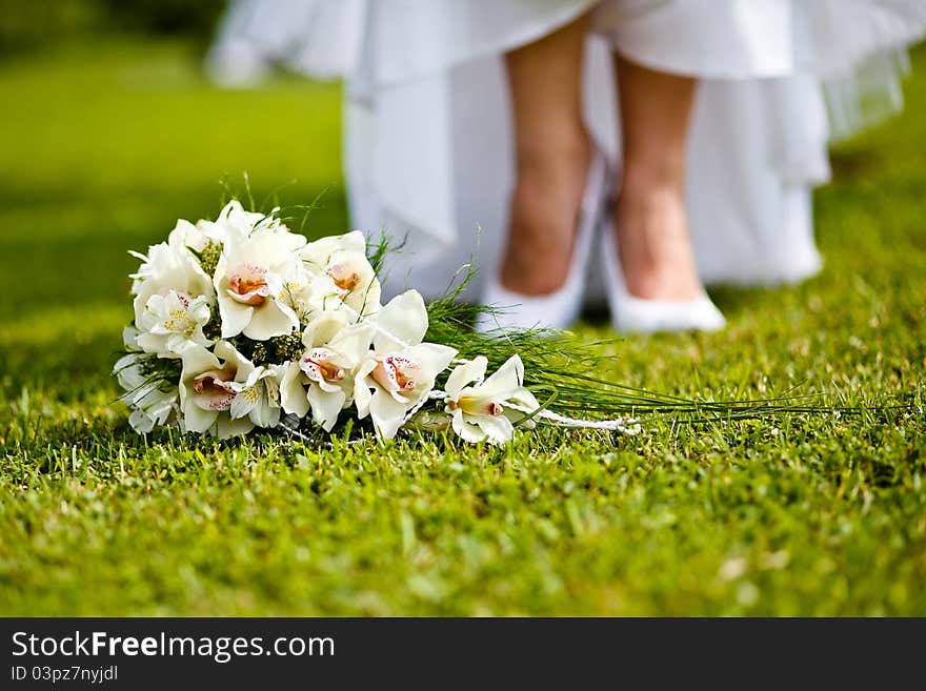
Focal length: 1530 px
### Measure how much further back the white high heel shoe at 575,284 is relative to the white orchid flower at 399,365.
(a) 13.4 inches
(b) 9.1 inches
(a)

### Kindly provide the distance between the white high heel shoe at 575,284 and the white orchid flower at 399,365.
(a) 14.7 inches
(b) 10.3 inches
(a)

### depth from camera for the wedding bouquet at 350,348
(a) 10.0 inches
(b) 5.1 inches
(c) 38.0 inches
(d) 19.5 inches
(c)

### how far point 812,8 from the wedding bouquet at 350,348
(a) 23.1 inches
(b) 11.2 inches
(a)

### What is the true 3D distance from point 494,216 to point 77,504?
(a) 12.0 inches
(b) 38.3 inches
(c) 26.0 inches
(d) 17.7 inches
(c)

